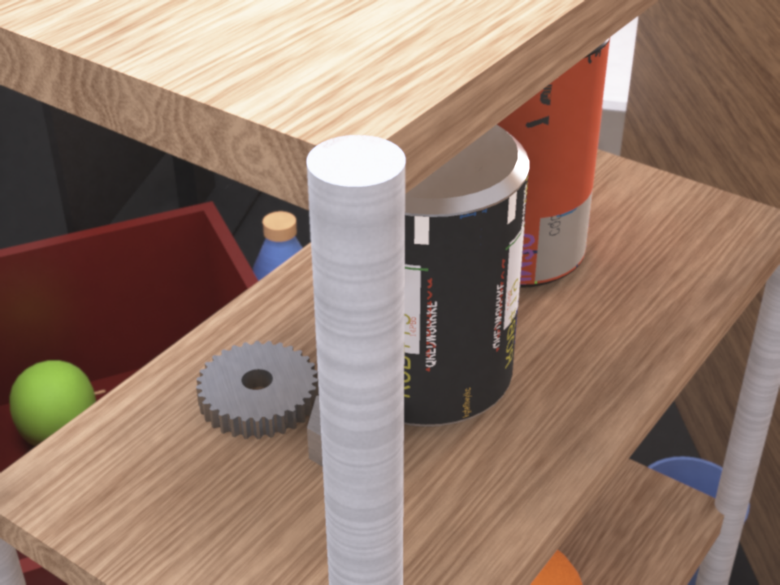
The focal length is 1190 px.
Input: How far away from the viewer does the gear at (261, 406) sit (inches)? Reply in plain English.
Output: It's roughly 19 inches from the lens.
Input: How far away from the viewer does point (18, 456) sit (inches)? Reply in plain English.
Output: It's roughly 43 inches from the lens.
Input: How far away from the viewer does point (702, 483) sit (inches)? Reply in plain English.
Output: It's roughly 38 inches from the lens.
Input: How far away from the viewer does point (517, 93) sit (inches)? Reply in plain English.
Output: It's roughly 11 inches from the lens.
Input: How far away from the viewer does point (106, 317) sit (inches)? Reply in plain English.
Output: It's roughly 45 inches from the lens.
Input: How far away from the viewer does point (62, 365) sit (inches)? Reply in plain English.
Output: It's roughly 42 inches from the lens.
